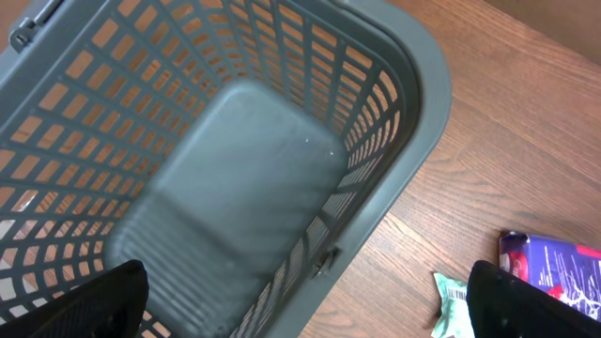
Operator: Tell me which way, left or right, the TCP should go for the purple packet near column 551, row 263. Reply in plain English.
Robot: Should be right.
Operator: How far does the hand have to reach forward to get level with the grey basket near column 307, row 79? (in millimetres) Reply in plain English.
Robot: About 294 millimetres along the axis.
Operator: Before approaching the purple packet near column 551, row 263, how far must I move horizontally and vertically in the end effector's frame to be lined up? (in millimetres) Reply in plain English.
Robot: Go 315 millimetres right and 200 millimetres down.
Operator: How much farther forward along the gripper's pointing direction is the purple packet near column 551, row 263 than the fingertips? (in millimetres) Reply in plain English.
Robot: Looks like 220 millimetres.
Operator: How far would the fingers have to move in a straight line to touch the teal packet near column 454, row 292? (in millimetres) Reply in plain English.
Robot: About 46 millimetres straight-line.
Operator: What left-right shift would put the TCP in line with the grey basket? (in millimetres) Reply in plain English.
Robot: 7 millimetres right or so.
